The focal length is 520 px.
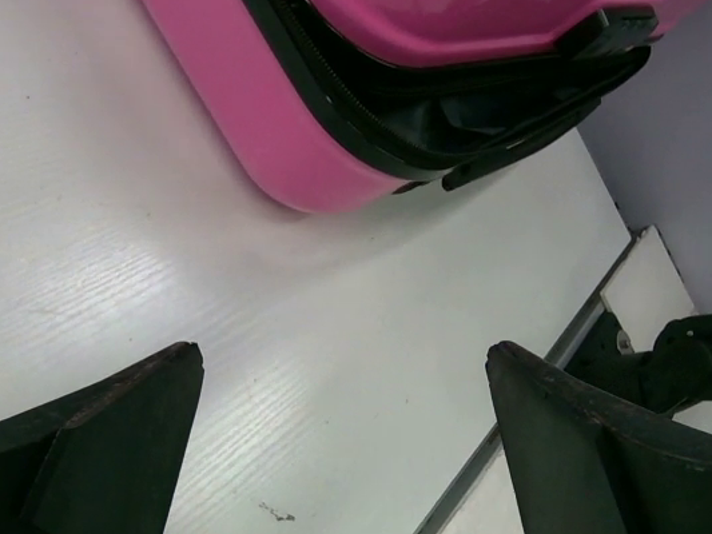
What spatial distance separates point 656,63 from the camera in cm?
57.7

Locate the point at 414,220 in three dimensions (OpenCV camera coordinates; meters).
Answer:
(0.046, -0.035, 0.408)

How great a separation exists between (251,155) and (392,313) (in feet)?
0.477

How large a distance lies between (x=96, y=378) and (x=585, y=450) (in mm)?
227

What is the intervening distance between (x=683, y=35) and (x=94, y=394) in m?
0.656

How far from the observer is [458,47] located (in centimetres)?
26.6

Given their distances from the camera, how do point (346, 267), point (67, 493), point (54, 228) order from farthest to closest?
point (346, 267) > point (54, 228) > point (67, 493)

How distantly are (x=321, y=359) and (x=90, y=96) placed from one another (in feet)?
0.634

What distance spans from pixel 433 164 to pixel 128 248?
0.525 feet

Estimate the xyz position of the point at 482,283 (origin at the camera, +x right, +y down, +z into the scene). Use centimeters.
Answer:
(10.7, 1.4, 43.7)

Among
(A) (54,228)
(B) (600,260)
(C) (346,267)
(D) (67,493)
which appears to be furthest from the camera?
(B) (600,260)

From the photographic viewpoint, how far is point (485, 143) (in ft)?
1.001

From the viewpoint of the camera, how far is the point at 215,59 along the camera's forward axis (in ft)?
0.890

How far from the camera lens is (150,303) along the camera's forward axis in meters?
0.269

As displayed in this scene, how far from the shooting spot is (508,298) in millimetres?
453

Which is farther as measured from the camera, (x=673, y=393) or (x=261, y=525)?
(x=673, y=393)

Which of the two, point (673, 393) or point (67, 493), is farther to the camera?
point (673, 393)

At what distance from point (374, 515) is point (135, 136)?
0.852ft

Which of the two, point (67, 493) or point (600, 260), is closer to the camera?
point (67, 493)

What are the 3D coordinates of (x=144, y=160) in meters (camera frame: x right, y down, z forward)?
(-0.115, -0.058, 0.290)

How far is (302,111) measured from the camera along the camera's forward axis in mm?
239

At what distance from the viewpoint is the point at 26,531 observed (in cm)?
7.3

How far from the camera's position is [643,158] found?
0.626 meters
